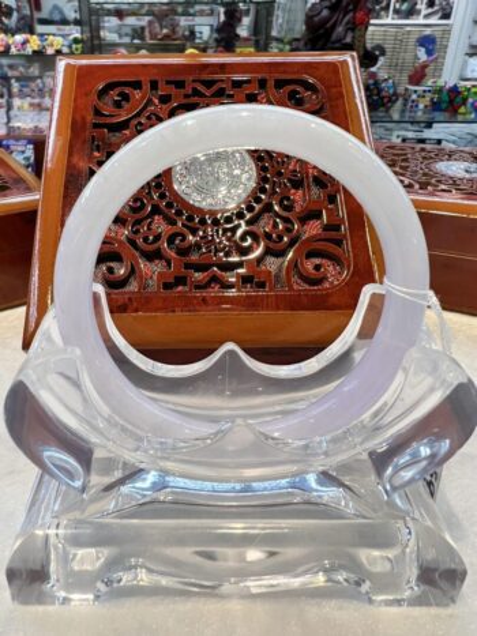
Could you tell me how long the glass stand base is in the real world? No need to be exact.

3 inches.

From this photo, how wide is the white jade bangle? No need to be exact.

It's about 3 inches across.

Estimate the real-world distance between the glass stand base at column 236, row 546 and the white jade bangle at column 278, row 140. No need to be exact.

Around 3 inches, point to point.

What's the z-distance of the white jade bangle from the camera? No need to be exact.

The white jade bangle sits about 6 inches away.

